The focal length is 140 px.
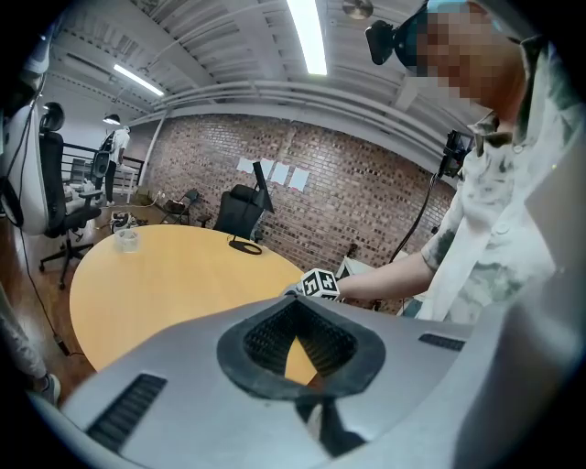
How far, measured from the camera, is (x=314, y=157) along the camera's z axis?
1739 millimetres

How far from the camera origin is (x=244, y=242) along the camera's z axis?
89.7 centimetres

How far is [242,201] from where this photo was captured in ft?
4.895

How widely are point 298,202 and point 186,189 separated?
2228 millimetres

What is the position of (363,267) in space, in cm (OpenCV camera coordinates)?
(84.9, 42.1, 154.2)

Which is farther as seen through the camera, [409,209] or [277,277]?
[409,209]

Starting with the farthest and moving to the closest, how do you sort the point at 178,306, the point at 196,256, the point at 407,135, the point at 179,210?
the point at 179,210, the point at 407,135, the point at 196,256, the point at 178,306

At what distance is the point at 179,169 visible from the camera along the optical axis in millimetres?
2230

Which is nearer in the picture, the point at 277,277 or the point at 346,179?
the point at 277,277

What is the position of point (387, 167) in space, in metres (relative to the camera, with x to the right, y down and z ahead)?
(1.262, -0.875, 1.548)

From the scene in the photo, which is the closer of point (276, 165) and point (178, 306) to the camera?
point (178, 306)

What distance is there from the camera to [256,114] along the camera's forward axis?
1.809m

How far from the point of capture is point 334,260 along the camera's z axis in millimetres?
1811

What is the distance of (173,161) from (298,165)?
2796mm

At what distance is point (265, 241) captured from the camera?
6.506 ft

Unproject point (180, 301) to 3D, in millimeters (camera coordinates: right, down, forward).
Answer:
(-313, 194, 297)

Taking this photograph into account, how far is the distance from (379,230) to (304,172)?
126.5 centimetres

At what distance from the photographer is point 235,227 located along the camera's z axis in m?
1.483

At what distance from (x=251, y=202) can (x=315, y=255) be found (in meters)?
1.069

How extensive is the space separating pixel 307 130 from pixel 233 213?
154.1cm

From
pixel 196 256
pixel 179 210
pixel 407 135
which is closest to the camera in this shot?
pixel 196 256

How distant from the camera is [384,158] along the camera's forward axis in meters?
1.547

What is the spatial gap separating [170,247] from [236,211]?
103.2 centimetres
